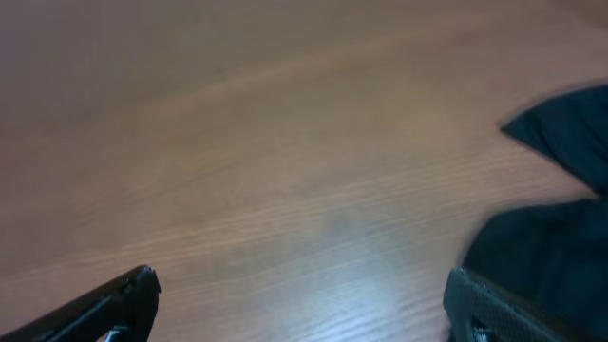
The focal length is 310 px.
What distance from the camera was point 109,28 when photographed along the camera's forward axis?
57.2 cm

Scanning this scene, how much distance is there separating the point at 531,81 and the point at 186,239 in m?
0.576

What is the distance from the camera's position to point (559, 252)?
30.0 centimetres

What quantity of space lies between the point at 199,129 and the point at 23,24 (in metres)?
0.355

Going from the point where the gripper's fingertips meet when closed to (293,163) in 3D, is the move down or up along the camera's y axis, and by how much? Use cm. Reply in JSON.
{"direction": "up", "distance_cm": 4.4}

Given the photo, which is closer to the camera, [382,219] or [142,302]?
[142,302]

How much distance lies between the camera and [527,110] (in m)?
0.439

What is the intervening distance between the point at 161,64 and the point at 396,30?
1.648 feet

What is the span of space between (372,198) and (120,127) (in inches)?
22.08

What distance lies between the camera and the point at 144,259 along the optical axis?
0.427 metres

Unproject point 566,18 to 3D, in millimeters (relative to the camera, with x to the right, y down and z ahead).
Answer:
(483, -276, 557)

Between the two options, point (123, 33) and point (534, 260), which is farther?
point (123, 33)

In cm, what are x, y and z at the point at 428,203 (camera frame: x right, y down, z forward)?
(16.0, 4.3, 38.6)

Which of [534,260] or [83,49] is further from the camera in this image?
[83,49]

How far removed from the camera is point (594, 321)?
0.851ft

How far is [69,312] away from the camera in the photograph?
63 millimetres

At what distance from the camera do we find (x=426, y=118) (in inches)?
18.82

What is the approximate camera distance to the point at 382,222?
1.258ft

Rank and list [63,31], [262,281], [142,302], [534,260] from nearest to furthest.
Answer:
[142,302], [534,260], [262,281], [63,31]

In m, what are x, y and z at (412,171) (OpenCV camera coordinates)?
(0.153, 0.002, 0.422)

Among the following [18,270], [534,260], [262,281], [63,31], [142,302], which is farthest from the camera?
[63,31]

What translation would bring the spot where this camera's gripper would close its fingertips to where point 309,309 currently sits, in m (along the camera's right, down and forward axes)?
(0.009, 0.119, 0.243)

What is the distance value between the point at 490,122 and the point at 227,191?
0.403 meters

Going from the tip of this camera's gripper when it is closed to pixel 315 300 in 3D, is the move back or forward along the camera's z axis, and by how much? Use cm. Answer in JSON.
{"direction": "forward", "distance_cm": 24.7}

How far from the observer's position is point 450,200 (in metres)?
0.381

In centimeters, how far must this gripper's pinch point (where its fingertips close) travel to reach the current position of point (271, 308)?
28.2

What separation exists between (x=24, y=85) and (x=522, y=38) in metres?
0.972
